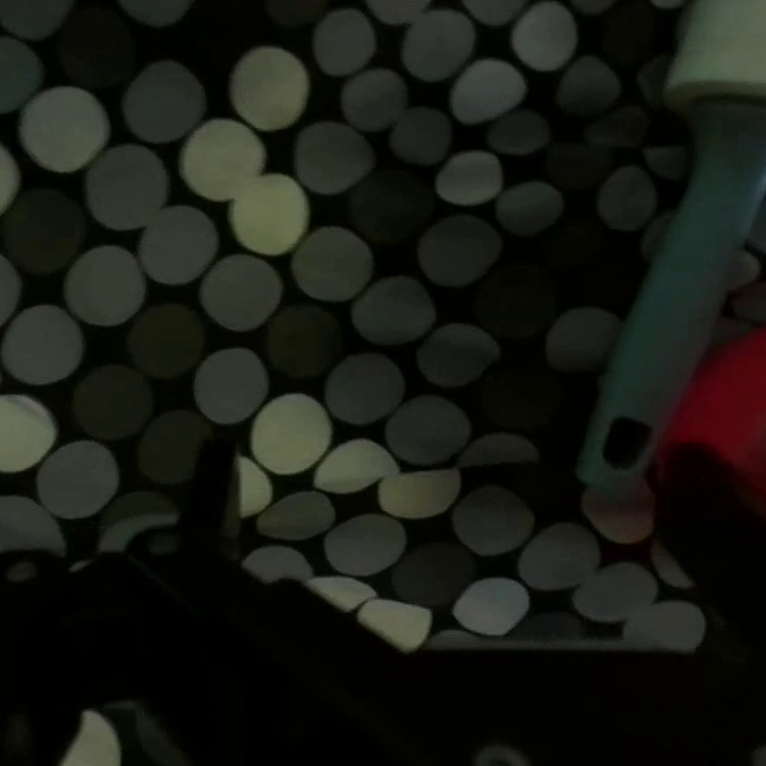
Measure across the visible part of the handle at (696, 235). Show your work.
Actual size ~ 12.9 cm
Edge pixels: (581, 456), (765, 104)
Size in pixels = sqrt((765 - 581)**2 + (456 - 104)**2) = 397 px
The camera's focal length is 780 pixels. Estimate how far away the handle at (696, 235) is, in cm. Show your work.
Distance from the camera = focal length * actual size / size in pixels = 780 * 12.9 / 397 = 25.3 cm
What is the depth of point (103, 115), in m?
0.273
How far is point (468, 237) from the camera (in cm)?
28.3
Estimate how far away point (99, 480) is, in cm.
29.8
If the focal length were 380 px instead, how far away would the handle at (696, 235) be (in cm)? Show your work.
Distance from the camera = focal length * actual size / size in pixels = 380 * 12.9 / 397 = 12.3 cm
